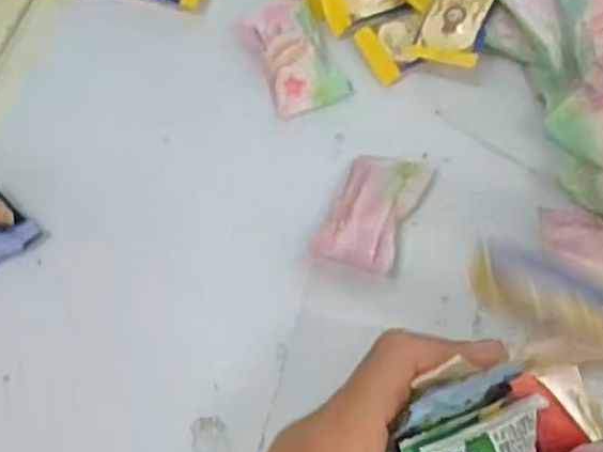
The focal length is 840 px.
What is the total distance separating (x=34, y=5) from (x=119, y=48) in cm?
5.9

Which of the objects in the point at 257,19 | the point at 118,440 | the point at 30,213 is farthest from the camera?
the point at 257,19

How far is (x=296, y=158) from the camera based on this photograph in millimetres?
406

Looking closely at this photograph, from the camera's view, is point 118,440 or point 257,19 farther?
point 257,19

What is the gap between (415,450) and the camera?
0.876 feet

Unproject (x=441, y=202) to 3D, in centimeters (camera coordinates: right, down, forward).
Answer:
(6.5, -1.1, 38.8)

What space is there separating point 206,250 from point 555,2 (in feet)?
0.664

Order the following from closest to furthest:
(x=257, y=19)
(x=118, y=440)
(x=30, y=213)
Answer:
(x=118, y=440) < (x=30, y=213) < (x=257, y=19)

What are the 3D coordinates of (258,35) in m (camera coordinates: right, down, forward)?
(-0.022, -0.096, 0.429)

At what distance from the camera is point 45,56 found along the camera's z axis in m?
0.448

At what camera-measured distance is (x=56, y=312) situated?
36.9 cm

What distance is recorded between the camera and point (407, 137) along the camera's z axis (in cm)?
40.7

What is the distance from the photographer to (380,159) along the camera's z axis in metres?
0.393

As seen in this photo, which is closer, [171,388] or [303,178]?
[171,388]

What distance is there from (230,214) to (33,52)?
5.88 inches

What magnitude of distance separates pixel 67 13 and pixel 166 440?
0.810 feet

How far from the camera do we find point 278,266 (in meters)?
0.373

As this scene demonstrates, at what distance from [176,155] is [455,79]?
143 millimetres

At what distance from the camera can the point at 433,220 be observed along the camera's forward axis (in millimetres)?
384

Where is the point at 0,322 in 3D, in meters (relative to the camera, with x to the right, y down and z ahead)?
(-0.130, 0.042, 0.369)

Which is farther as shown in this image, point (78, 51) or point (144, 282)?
point (78, 51)

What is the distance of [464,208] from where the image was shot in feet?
1.267

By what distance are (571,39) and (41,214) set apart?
10.24 inches
